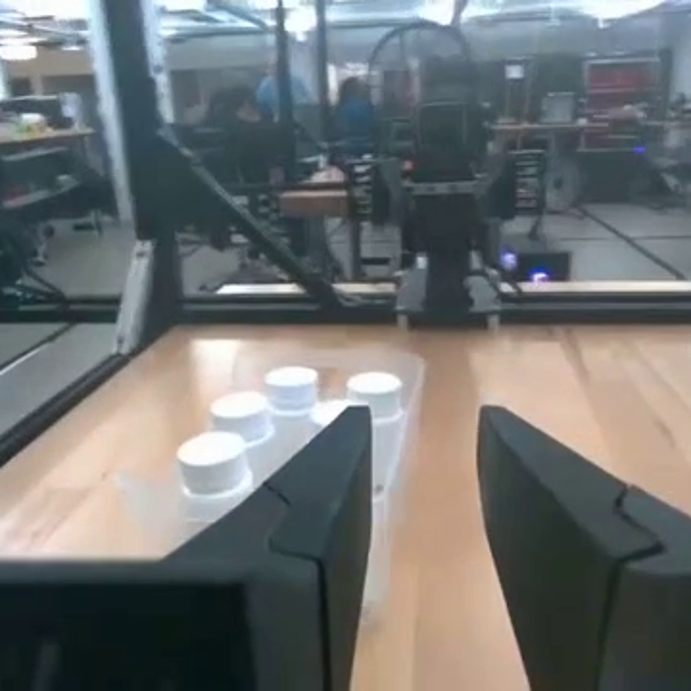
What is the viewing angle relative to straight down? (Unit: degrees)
69
